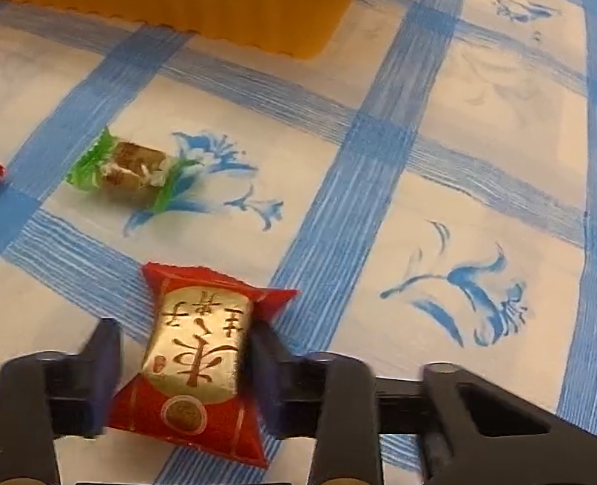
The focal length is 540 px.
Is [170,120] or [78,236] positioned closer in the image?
[78,236]

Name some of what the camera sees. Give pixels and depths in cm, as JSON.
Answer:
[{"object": "red-and-gold wrapped candy", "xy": [196, 351], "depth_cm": 12.8}]

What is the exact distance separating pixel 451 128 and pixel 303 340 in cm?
12.7

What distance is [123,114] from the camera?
0.228 metres

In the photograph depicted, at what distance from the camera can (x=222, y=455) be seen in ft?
0.416

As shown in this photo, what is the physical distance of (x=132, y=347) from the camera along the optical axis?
6.87 inches

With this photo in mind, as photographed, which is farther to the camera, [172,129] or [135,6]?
[135,6]

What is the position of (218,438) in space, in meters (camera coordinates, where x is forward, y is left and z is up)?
(0.125, 0.017, -0.047)

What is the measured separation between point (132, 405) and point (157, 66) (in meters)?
0.176

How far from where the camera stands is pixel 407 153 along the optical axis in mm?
237

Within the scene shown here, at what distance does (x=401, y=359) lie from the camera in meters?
0.186

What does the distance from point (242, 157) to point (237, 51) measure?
69 millimetres

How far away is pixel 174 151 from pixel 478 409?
0.170 metres

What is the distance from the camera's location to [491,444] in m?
0.070

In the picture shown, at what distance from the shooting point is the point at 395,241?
211 mm

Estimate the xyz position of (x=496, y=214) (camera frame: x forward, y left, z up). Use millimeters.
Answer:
(225, -85, 10)

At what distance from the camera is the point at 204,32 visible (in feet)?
0.849
